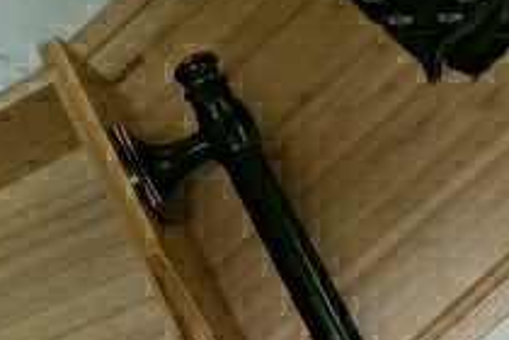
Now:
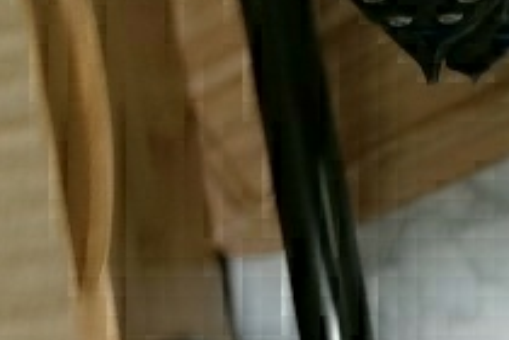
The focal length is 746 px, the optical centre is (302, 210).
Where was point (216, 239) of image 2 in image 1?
out of view
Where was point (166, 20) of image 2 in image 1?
[232, 321]
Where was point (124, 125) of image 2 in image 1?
out of view
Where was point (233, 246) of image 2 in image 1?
out of view
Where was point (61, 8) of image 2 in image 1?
out of view
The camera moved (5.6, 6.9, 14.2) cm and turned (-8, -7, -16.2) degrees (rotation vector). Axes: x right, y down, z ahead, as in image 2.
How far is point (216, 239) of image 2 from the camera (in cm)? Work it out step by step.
Match in image 1: out of view, so can't triangulate
Depth by eye ≈ 28.7 cm
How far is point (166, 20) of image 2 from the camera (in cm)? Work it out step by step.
Match in image 1: (232, 321)
Lens distortion: small
Without the rotation = (232, 321) rotated by (8, 7, 16.2) degrees = (309, 206)
Shift in y = 206 − 20 = 186 px
Pixels from centre = 206 − 210 = -4 px
Depth = (focal length × move down − pixels from centre × move ahead) / shift = (746 × 6.9 − (-4) × 14.2) / 186 = (5147.4 − (-56.8)) / 186 = 5204.2 / 186 = 28.0 cm
